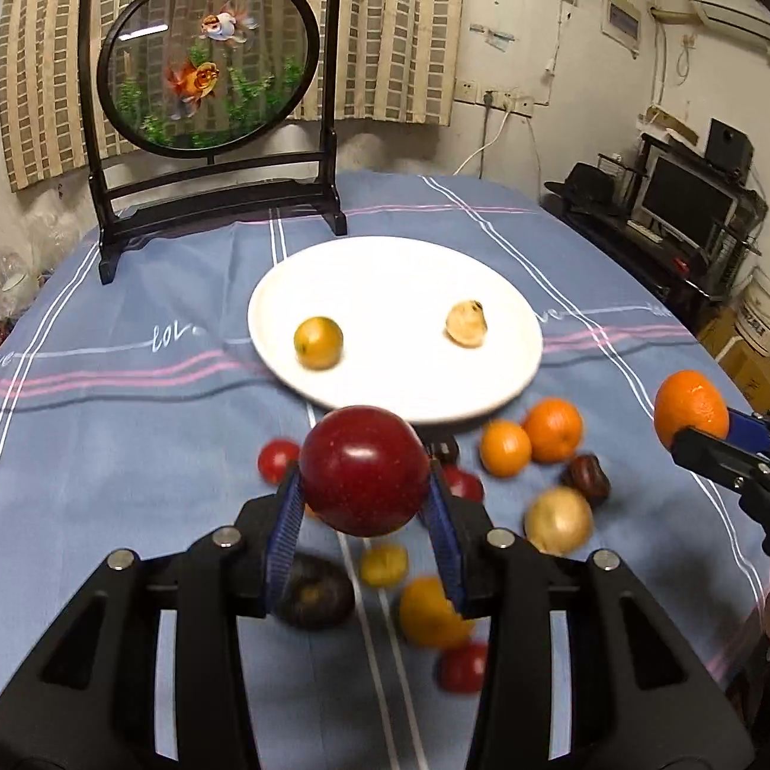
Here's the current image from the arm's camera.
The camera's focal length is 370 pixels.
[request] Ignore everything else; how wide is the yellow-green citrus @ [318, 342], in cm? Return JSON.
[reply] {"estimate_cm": 3.7}
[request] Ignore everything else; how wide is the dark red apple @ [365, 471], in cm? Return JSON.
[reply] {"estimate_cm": 3.7}
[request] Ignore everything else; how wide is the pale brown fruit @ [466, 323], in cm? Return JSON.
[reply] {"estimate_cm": 3.5}
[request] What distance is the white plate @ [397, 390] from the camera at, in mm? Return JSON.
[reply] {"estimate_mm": 276}
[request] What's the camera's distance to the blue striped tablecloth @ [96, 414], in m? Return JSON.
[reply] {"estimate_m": 0.238}
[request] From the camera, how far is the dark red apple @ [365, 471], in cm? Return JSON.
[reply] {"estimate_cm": 9.4}
